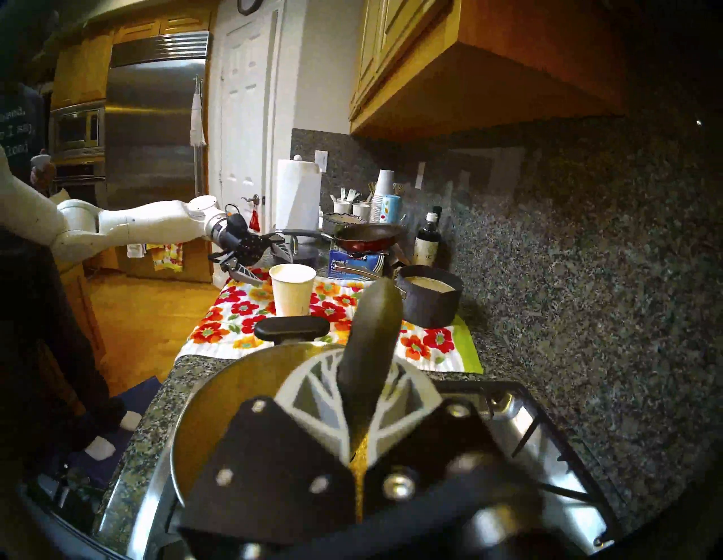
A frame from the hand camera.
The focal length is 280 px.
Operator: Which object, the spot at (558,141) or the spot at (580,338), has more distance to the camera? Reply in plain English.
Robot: It's the spot at (558,141).
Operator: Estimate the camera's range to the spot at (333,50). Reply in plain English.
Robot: The camera is 1288 mm from the spot at (333,50).
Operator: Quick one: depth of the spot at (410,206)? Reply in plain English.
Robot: I'd say 1253 mm.
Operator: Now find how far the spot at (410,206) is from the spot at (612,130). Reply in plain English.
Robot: About 951 mm apart.
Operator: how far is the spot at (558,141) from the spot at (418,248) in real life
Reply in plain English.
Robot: Roughly 442 mm in a straight line.
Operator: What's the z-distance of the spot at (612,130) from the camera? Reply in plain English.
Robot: Approximately 318 mm.
